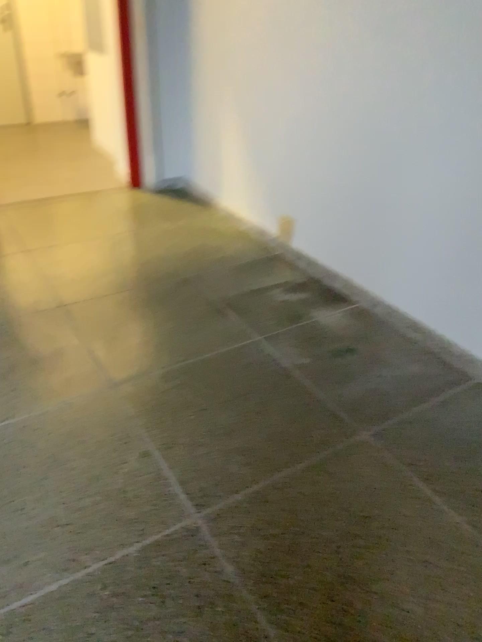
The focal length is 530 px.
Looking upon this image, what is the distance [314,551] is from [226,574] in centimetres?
25

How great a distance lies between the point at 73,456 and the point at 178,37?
287cm

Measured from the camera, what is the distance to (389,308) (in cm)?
253

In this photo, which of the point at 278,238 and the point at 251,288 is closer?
the point at 251,288

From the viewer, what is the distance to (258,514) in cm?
159

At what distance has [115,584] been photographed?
4.58 feet

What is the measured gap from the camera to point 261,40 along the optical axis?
2859 mm

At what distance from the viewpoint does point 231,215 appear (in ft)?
11.7

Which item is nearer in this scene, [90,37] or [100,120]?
[90,37]

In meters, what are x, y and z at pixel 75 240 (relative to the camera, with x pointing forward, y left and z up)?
(3.24, 1.00, 0.45)

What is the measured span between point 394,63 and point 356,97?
249 millimetres

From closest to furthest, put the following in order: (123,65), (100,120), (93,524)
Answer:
(93,524)
(123,65)
(100,120)

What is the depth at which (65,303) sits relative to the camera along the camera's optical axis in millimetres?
2604

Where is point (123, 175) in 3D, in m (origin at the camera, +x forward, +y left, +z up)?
(4.18, 0.92, 1.09)

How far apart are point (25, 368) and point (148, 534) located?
37.9 inches

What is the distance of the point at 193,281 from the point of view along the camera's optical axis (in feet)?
9.35

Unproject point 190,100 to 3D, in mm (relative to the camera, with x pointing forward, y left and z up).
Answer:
(3672, 340, 1476)

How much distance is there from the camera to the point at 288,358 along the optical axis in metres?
2.28

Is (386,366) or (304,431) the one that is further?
(386,366)

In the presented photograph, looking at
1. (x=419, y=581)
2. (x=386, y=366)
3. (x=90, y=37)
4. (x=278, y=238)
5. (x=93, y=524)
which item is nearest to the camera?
(x=419, y=581)

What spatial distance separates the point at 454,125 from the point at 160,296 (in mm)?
1529

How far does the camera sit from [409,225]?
231cm

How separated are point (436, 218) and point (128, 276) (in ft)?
5.19
